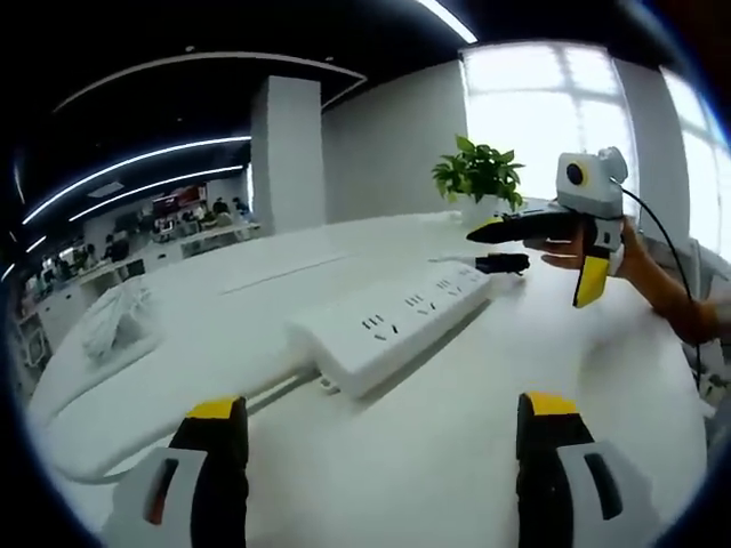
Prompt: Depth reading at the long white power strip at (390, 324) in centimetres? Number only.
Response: 16.4

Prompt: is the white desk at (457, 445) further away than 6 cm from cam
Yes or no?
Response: yes

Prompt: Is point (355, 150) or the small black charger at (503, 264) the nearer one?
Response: small black charger at (503, 264)

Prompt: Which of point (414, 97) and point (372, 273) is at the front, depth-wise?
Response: point (372, 273)

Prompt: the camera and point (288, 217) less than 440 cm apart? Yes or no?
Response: yes

